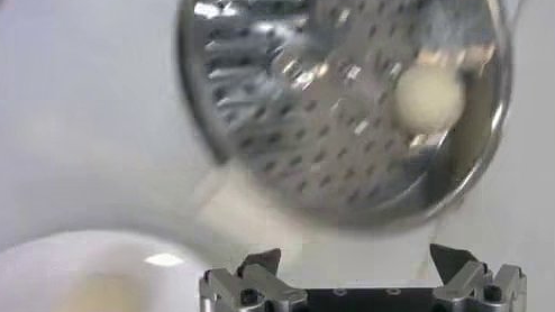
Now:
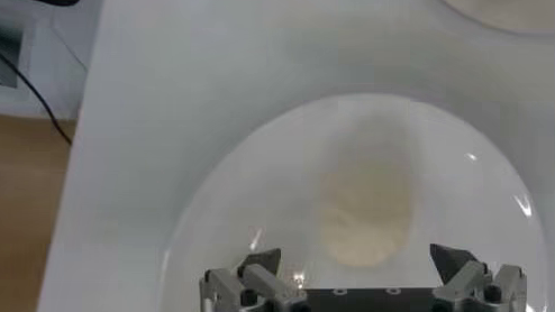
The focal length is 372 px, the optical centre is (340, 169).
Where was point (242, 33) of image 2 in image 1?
[47, 159]
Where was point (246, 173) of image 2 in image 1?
[12, 268]
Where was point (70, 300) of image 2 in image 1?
out of view
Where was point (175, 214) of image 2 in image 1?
out of view
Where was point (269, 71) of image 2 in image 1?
[63, 190]
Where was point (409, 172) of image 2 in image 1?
[159, 282]
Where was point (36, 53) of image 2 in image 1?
out of view
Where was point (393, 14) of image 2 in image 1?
[180, 165]
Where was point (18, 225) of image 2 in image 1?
out of view
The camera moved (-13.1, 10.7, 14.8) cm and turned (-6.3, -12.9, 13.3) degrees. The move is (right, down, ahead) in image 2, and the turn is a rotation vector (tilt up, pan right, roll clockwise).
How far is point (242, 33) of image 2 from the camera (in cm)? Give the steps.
Match in image 1: (47, 159)
Lens distortion: small
Corrected for the turn = (47, 159) rotated by (6.3, 12.9, -13.3) degrees = (164, 172)
Disparity in y = 172 - 33 = 139 px
Pixels from centre = 172 - 169 = 3 px
Depth = (focal length * move down - pixels from centre * move ahead) / disparity = (372 * 10.7 - 3 * 14.8) / 139 = (3980.4 - 44.4) / 139 = 3936 / 139 = 28.3 cm
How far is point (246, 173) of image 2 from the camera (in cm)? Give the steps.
Match in image 1: (12, 268)
Lens distortion: small
Corrected for the turn = (12, 268) rotated by (6.3, 12.9, -13.3) degrees = (165, 267)
Disparity in y = 267 - 173 = 94 px
Pixels from centre = 267 - 169 = 98 px
Depth = (focal length * move down - pixels from centre * move ahead) / disparity = (372 * 10.7 - 98 * 14.8) / 94 = (3980.4 - 1450.4) / 94 = 2530 / 94 = 26.9 cm
